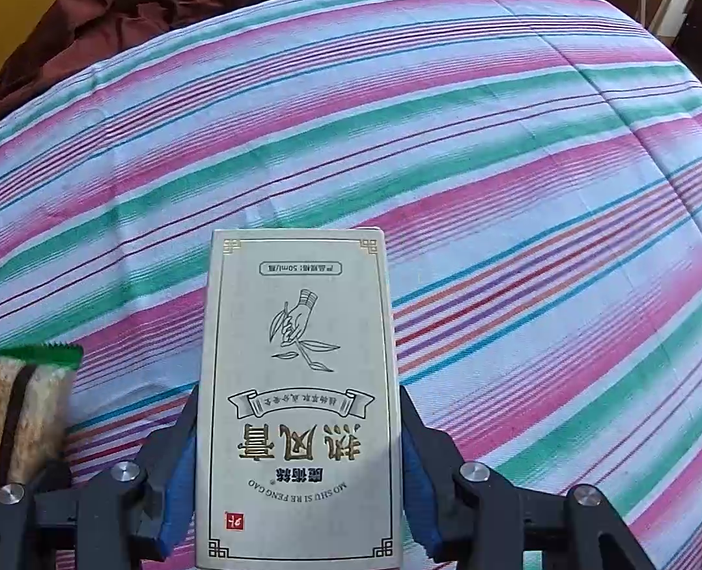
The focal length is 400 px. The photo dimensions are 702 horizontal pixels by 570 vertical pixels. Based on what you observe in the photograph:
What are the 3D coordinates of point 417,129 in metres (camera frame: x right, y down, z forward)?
(0.037, -0.083, 0.203)

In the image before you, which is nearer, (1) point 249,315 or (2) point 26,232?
(1) point 249,315

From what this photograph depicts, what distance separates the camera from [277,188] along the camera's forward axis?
18.5 cm

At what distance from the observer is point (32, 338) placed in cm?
14.9

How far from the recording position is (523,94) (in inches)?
8.74

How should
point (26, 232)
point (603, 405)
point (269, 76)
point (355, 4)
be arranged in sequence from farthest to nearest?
1. point (355, 4)
2. point (269, 76)
3. point (26, 232)
4. point (603, 405)

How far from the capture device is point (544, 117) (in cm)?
21.4

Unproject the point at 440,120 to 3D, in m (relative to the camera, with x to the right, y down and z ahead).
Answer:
(0.052, -0.092, 0.207)

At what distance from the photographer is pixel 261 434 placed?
91 mm

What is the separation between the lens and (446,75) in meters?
0.224

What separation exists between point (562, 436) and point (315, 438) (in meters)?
0.112

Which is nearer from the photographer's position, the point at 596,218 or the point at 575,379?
the point at 575,379

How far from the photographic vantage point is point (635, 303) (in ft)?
0.548

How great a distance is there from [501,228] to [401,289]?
0.197 ft

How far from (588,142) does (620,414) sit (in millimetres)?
161

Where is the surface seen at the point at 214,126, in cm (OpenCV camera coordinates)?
(-7.4, -8.9, 20.0)

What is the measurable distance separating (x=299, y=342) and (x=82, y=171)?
0.609 ft

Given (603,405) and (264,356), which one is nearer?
(264,356)

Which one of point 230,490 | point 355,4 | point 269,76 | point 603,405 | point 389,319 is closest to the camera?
point 230,490

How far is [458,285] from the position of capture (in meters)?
0.168

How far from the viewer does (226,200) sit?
0.182 meters

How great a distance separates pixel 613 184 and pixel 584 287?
0.081 metres

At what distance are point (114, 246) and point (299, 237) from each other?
0.375ft
